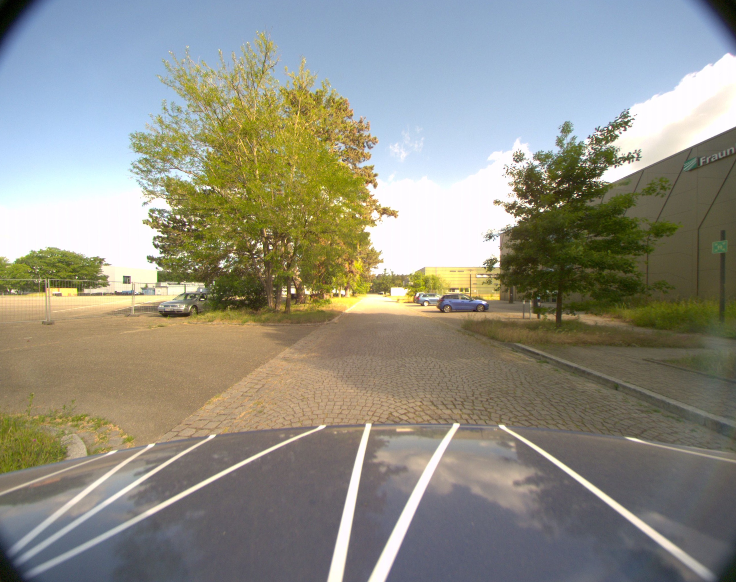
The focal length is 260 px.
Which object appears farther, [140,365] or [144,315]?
[144,315]

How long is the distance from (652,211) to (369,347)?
22668 mm

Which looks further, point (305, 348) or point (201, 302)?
point (201, 302)

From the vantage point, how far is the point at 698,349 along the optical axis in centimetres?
698

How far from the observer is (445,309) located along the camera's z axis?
2033 centimetres

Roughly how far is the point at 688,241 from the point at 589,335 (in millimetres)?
14592

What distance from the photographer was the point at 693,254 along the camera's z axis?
1531 centimetres

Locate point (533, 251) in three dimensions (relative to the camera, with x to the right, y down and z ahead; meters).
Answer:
(5.52, -1.30, 8.65)

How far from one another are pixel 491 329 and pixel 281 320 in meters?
9.26

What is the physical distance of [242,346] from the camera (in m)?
7.86

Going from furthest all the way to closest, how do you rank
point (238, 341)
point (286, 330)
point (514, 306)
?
point (514, 306)
point (286, 330)
point (238, 341)

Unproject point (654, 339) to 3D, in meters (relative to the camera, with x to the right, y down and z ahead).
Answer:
(8.57, 1.44, 7.71)

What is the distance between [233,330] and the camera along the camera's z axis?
11.3m

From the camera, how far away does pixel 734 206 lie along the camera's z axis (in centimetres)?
1362

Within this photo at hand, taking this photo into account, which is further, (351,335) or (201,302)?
(201,302)

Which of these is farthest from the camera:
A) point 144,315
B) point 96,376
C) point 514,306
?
point 514,306

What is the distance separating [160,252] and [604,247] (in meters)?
26.1

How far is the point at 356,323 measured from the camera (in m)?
14.0

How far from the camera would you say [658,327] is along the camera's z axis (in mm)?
10323

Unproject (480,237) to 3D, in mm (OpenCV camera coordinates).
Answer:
(4231, -1994, 9774)

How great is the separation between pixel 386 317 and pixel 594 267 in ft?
35.7

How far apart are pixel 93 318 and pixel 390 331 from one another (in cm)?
1747

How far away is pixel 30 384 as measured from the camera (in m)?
4.68
